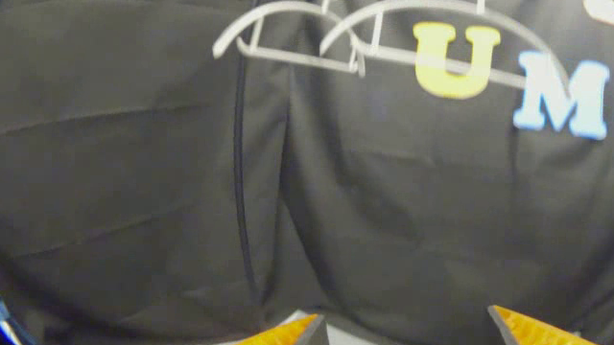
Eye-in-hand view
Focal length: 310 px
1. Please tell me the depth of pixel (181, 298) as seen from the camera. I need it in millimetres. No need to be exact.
about 986 millimetres
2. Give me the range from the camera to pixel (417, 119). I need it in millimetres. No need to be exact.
about 1015 millimetres
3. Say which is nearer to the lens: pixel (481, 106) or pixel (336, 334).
pixel (481, 106)
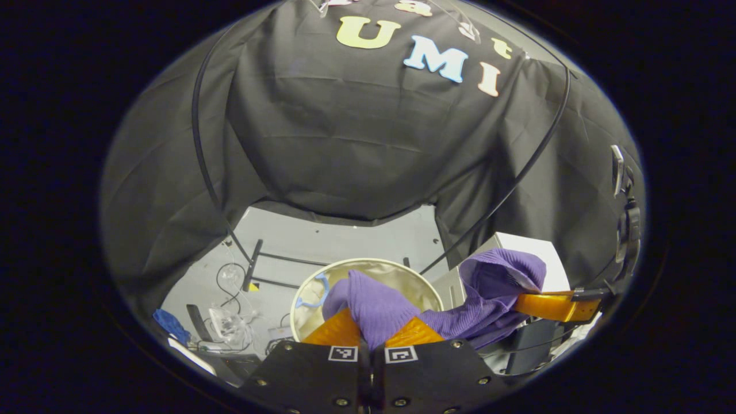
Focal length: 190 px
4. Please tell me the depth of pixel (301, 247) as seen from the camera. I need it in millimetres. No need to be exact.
about 817 millimetres
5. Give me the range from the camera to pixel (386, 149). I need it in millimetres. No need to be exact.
about 903 millimetres
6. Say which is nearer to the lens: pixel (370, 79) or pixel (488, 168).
pixel (370, 79)
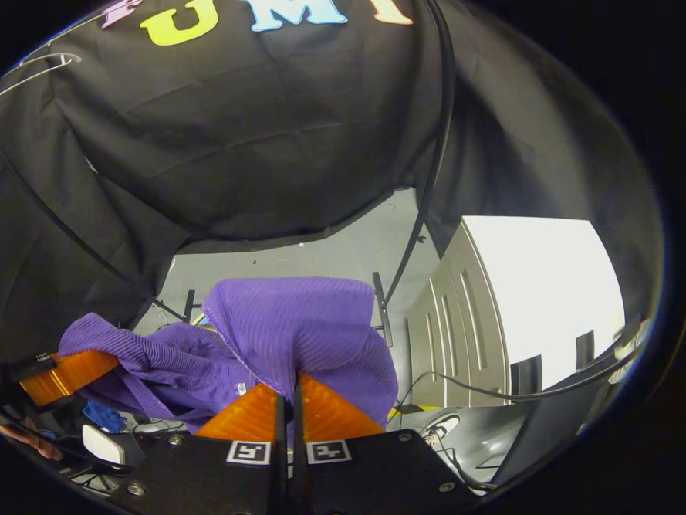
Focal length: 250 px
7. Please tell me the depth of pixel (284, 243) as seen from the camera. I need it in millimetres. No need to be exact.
about 1031 millimetres
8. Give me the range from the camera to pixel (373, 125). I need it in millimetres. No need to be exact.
about 869 millimetres
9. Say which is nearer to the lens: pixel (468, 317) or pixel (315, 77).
pixel (468, 317)
